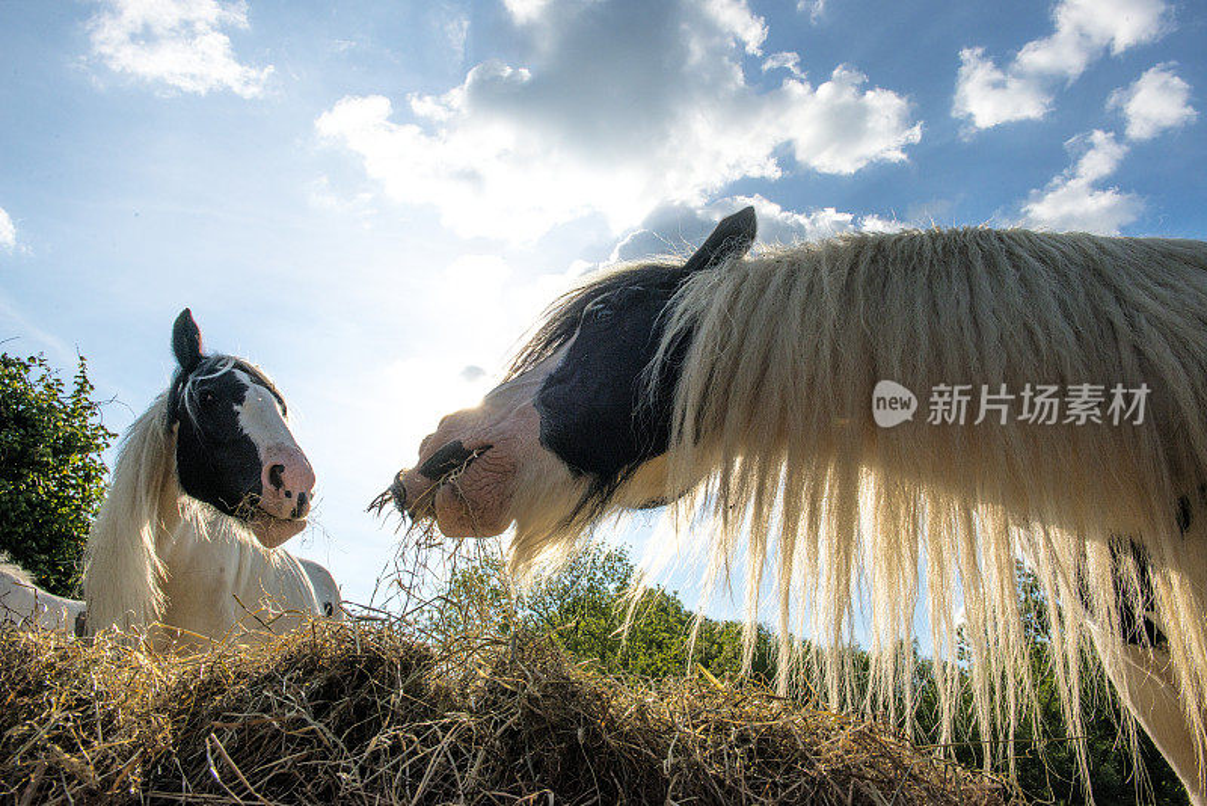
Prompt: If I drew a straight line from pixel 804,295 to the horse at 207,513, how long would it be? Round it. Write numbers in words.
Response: one hundred seventy-six centimetres

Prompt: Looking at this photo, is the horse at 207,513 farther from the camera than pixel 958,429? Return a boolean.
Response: true

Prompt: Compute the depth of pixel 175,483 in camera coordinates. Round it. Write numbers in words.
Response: two hundred nineteen centimetres

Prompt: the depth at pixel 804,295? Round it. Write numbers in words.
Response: one hundred thirty-five centimetres

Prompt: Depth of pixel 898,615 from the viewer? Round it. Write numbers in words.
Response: one hundred thirty-nine centimetres

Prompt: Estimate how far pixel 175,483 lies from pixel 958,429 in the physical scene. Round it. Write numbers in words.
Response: one hundred ninety-three centimetres

